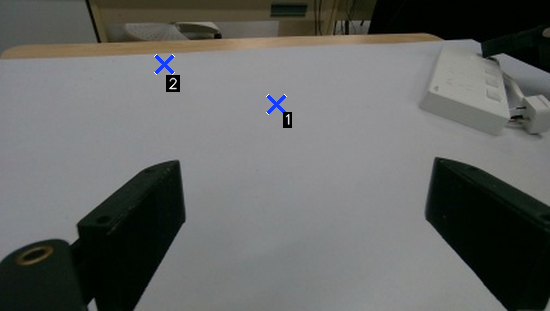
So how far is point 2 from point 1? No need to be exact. approximately 0.15 metres
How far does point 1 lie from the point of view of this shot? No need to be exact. approximately 0.30 metres
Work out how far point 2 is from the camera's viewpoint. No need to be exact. approximately 0.34 metres
